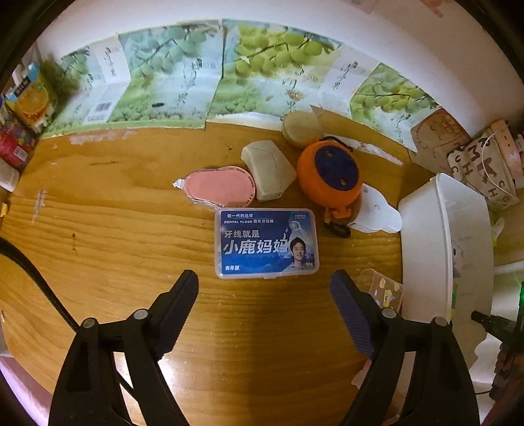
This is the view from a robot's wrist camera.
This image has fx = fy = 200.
(1) How much length does the pink flat pack have? Roughly is fine.
Solution: Roughly 78 mm
(2) In terms of distance to the camera, which is greater: the round beige tin or the beige case?
Solution: The round beige tin
(3) the depth at the white bin? Roughly is fine.
Solution: Roughly 180 mm
